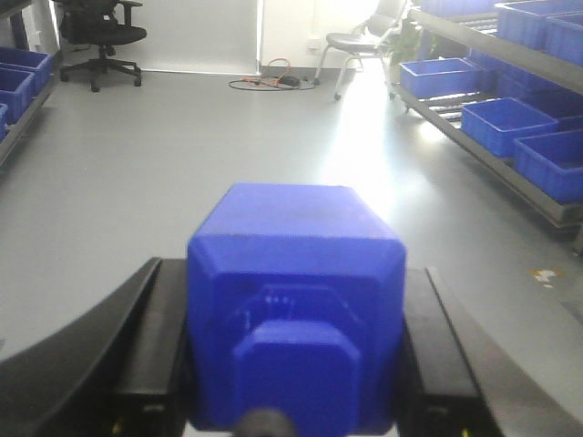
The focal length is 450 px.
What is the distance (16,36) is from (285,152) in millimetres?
1851

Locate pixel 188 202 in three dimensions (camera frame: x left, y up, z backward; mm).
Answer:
(440, -19, -2128)

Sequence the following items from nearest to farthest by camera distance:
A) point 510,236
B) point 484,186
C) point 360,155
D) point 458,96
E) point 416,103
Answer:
point 510,236, point 484,186, point 360,155, point 416,103, point 458,96

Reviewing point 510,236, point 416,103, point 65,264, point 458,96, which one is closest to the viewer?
point 65,264

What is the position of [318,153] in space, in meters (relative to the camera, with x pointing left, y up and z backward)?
(-0.222, 0.270, -2.683)

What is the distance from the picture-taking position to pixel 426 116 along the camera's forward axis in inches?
113.42

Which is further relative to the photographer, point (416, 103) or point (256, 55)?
point (256, 55)

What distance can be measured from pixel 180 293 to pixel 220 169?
7.744 feet

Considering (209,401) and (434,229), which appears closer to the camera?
(209,401)

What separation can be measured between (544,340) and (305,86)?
2842 mm

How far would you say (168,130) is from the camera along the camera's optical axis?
2869 mm

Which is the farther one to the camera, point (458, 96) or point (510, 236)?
point (458, 96)

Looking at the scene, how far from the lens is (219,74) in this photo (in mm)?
4024

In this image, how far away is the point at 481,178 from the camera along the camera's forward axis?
8.170 feet

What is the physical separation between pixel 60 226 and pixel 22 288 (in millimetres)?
387

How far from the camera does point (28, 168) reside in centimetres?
233.9

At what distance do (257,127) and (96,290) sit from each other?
1680 mm

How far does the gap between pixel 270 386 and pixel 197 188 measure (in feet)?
7.247

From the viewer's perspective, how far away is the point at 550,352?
4.759 ft

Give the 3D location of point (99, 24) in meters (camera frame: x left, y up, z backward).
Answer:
(1.365, 1.314, -3.414)

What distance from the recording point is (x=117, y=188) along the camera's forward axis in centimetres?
219.9

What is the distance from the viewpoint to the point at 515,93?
9.107 feet

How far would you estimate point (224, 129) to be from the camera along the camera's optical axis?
2929 millimetres
